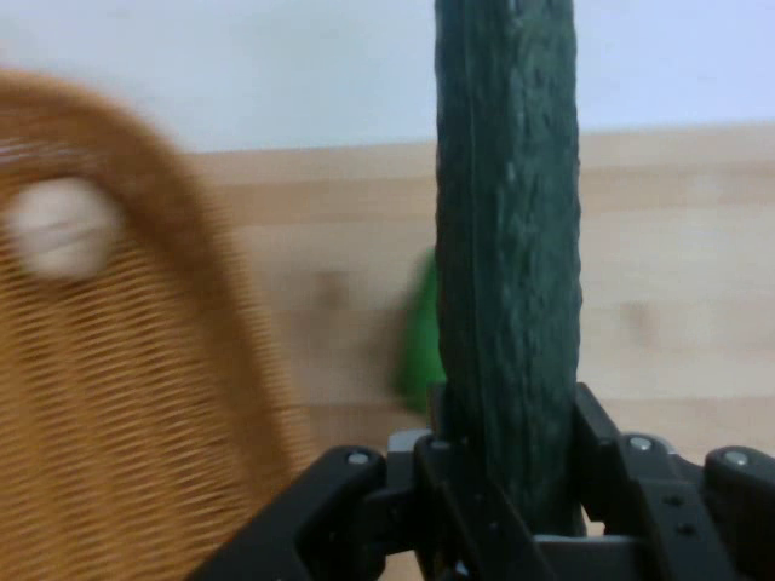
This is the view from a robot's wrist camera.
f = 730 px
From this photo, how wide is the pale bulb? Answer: Around 0.052 m.
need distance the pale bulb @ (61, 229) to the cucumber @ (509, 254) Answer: Around 0.267 m.
